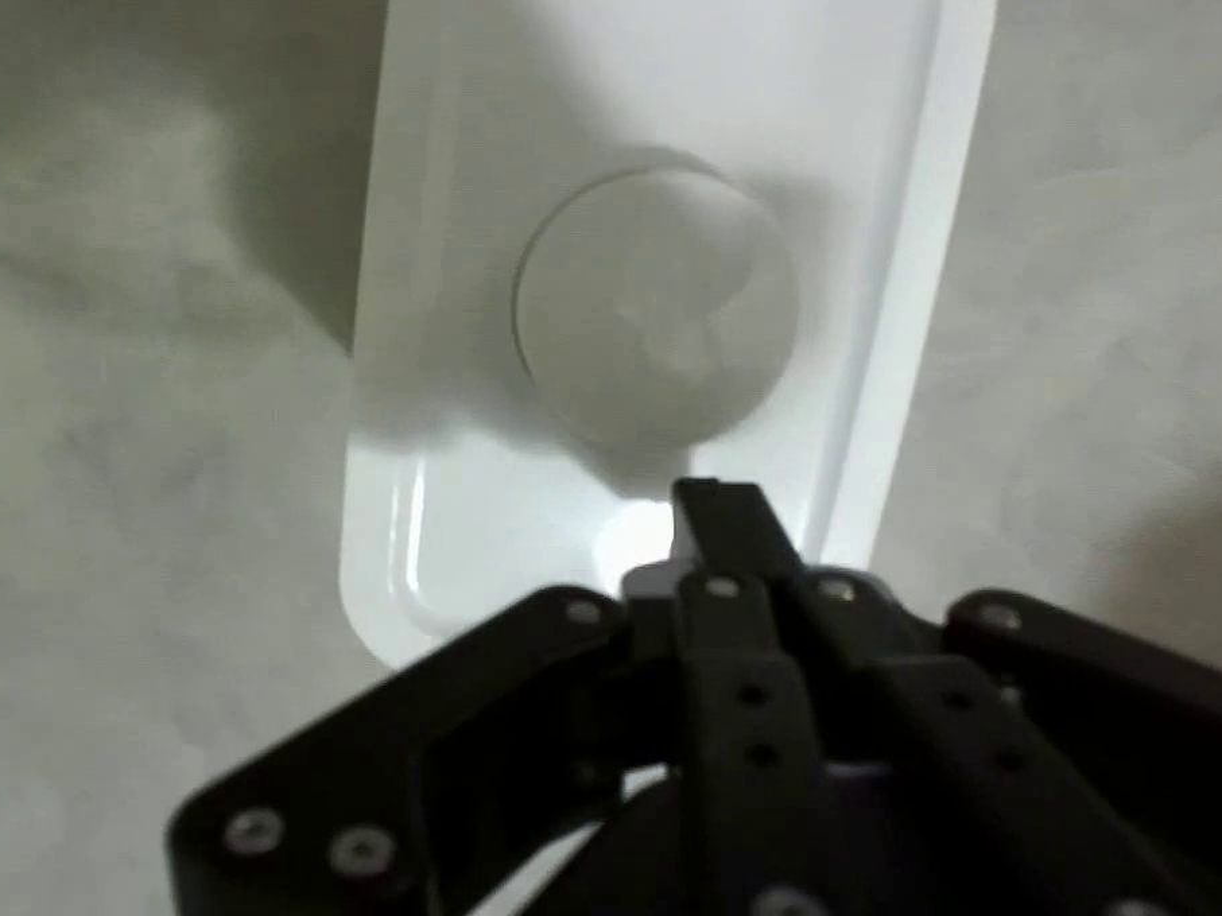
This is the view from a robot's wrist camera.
Input: Does the round button measure less than 4 in from side to side?
Output: Yes.
